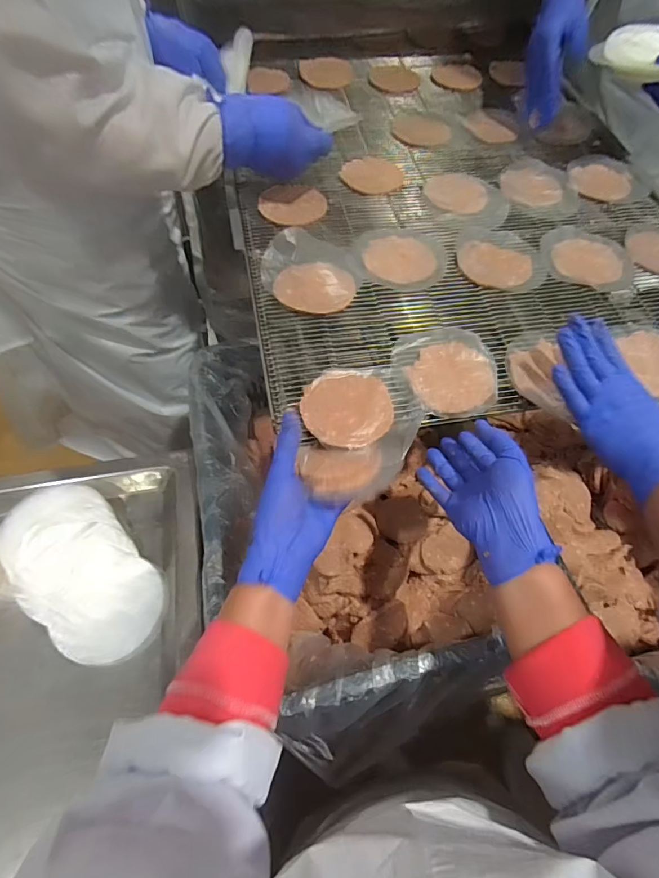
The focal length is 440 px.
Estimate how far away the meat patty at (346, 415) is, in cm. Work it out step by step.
Edges: (298, 411), (394, 412)
Physical size ≈ 9.5 cm
Size in the image = √((394 − 298)² + (412 − 411)²) = 96 px
Depth = focal length × physical size / size in the image = 440 × 9.5 / 96 = 43.5 cm
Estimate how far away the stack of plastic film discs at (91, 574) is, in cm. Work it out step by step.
Edges: (23, 499), (135, 653)
Physical size ≈ 22.7 cm
Size in the image = √((135 − 23)² + (653 − 499)²) = 190 px
Depth = focal length × physical size / size in the image = 440 × 22.7 / 190 = 52.6 cm
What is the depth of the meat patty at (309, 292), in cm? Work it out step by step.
Edges: (272, 289), (357, 289)
Physical size ≈ 9.8 cm
Size in the image = 357 − 272 = 85 px
Depth = focal length × physical size / size in the image = 440 × 9.8 / 85 = 50.7 cm
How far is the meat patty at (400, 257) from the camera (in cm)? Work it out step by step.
Edges: (362, 261), (438, 261)
Physical size ≈ 9.2 cm
Size in the image = 438 − 362 = 76 px
Depth = focal length × physical size / size in the image = 440 × 9.2 / 76 = 53.3 cm
